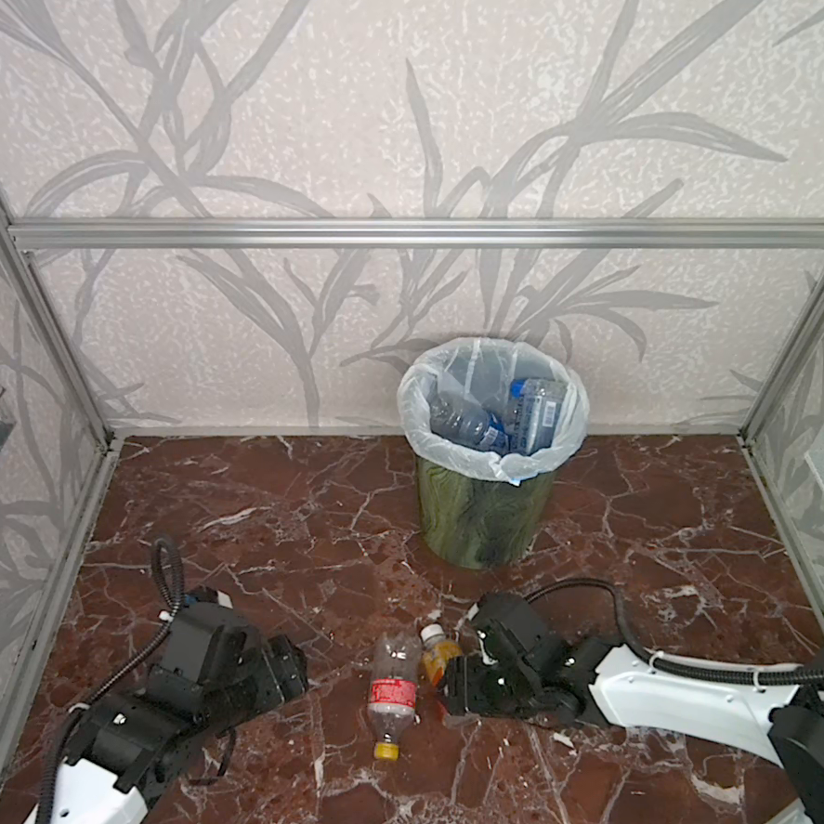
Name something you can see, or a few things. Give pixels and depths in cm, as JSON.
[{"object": "clear crumpled bottle white cap", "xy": [454, 414], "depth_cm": 97.8}, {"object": "clear ribbed bottle blue cap", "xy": [540, 401], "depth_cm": 91.3}, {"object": "white plastic bin liner", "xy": [490, 361], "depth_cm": 98.8}]
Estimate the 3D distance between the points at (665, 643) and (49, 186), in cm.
106.7
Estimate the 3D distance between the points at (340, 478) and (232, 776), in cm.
50.9
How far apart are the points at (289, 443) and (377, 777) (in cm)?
61.0
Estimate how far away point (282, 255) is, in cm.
102.5
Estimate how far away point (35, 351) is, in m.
1.079
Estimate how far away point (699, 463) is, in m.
1.205
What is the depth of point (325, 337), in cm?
113.6
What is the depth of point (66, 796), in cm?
49.1
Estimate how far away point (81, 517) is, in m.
1.182
